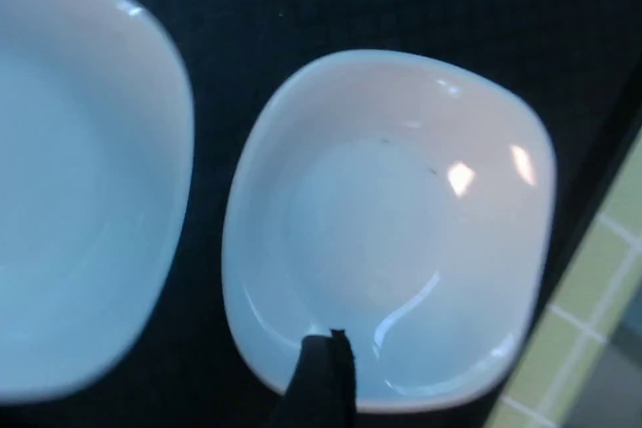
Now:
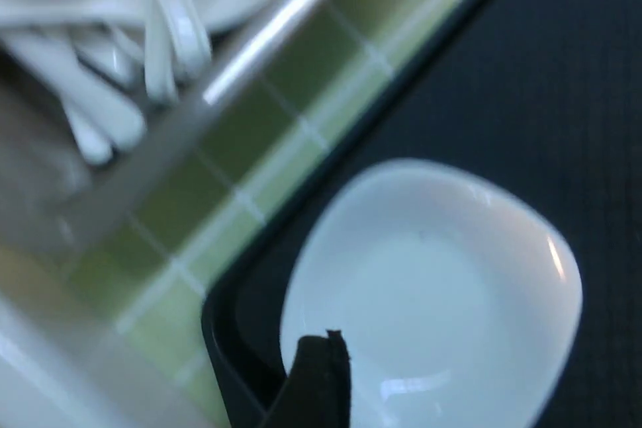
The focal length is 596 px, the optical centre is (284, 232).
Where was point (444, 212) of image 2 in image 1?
out of view
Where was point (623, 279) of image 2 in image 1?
[256, 78]
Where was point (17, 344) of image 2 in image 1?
out of view
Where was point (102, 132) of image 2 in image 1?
out of view
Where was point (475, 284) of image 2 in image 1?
[52, 122]
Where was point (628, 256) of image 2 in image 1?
[255, 47]
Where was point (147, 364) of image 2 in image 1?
out of view
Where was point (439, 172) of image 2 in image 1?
out of view
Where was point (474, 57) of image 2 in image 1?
out of view
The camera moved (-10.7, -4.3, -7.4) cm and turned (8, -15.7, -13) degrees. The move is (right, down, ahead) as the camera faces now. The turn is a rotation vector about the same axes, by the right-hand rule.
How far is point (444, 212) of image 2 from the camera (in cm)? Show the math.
Match in image 1: out of view, so can't triangulate
Estimated depth ~ 28.8 cm
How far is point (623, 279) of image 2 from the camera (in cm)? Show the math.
Match in image 1: (256, 78)
Lens distortion: small
Corrected for the turn = (256, 78) rotated by (-8, 15.7, 13) degrees = (446, 177)
Parallax in x = 446 - 623 = -177 px
Pixels from centre = 446 - 284 = 162 px
Depth = (focal length * move right - pixels from centre * move ahead) / parallax = (596 * (-10.7) - 162 * (-7.4)) / (-177) = (-6377.2 - (-1198.8)) / (-177) = -5178.4 / (-177) = 29.3 cm
